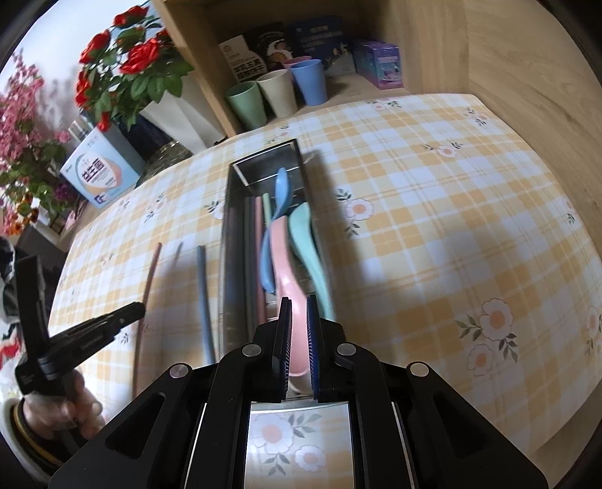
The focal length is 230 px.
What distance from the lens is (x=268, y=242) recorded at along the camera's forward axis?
225 millimetres

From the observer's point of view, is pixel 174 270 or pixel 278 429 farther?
pixel 174 270

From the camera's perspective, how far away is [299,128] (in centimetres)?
37.1

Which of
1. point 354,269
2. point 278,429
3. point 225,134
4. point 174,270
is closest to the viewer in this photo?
point 278,429

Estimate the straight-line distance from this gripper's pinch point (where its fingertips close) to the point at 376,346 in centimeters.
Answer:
8.1

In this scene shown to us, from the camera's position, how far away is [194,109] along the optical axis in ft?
1.247

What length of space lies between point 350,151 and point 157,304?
329 millimetres

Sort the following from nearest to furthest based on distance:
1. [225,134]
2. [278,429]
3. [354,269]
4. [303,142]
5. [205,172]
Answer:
[278,429]
[354,269]
[303,142]
[205,172]
[225,134]

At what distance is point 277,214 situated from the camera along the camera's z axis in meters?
0.240

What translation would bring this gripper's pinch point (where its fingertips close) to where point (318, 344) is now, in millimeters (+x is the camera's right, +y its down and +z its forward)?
(7, -1, -47)

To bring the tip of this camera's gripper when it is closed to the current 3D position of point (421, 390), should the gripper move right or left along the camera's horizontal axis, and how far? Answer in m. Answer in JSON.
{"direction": "right", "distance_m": 0.037}

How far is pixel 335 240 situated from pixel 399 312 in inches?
3.70

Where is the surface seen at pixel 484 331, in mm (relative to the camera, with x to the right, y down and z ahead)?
(156, 68, 138)

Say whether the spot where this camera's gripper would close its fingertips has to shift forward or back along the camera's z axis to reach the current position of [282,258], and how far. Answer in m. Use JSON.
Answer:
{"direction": "forward", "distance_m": 0.062}

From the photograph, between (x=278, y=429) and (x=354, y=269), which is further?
(x=354, y=269)

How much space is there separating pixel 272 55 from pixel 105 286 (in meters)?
0.643

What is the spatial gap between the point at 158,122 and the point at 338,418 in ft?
1.895

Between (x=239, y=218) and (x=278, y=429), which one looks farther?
(x=239, y=218)

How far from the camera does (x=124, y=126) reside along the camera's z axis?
501mm

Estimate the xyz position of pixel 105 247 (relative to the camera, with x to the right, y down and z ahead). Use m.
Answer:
(-0.427, -0.006, 0.388)

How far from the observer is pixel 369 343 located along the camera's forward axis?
0.168 metres

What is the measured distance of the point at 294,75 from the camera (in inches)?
15.52

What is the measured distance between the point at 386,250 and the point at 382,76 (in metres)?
0.469

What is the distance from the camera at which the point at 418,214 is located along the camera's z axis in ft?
0.705

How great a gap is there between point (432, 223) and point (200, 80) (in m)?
0.433

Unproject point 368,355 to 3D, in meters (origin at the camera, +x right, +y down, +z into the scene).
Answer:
(0.025, 0.037, 0.074)

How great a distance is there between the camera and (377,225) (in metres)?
0.223
